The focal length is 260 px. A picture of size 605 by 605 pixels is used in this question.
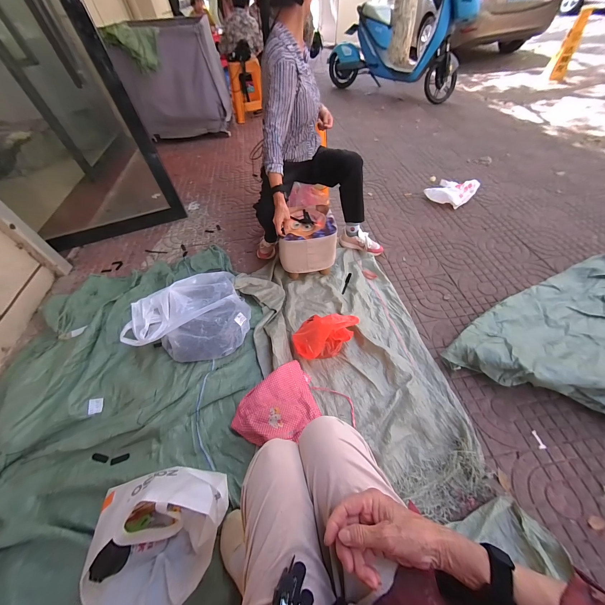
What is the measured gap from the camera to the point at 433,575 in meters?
0.340

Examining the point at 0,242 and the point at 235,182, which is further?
the point at 235,182

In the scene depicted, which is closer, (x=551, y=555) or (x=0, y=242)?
(x=551, y=555)

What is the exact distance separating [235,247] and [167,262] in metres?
0.352

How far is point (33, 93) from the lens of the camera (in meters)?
1.487

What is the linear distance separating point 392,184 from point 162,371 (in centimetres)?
165.4

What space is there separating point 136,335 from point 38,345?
469 mm

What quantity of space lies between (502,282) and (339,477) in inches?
46.37

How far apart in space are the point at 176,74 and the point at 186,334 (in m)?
2.097

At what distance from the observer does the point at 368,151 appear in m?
1.949

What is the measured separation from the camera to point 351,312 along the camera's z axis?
1.064 metres

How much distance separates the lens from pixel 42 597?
585mm

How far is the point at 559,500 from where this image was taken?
68.4cm

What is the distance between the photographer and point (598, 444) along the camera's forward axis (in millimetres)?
754

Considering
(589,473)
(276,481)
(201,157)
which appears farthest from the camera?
(201,157)

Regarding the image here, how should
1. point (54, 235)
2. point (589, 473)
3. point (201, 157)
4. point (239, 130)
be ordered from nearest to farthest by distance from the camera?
1. point (589, 473)
2. point (54, 235)
3. point (201, 157)
4. point (239, 130)

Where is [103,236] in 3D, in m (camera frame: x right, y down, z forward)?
(-1.118, -0.369, 1.434)

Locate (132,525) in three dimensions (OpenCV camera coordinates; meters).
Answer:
(-0.425, 0.558, 0.641)

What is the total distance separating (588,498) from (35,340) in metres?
1.913

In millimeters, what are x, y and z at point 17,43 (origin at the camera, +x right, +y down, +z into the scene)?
(-1549, -1407, 1387)

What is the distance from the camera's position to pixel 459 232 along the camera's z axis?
1355 mm

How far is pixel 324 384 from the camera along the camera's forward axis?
90.5 centimetres
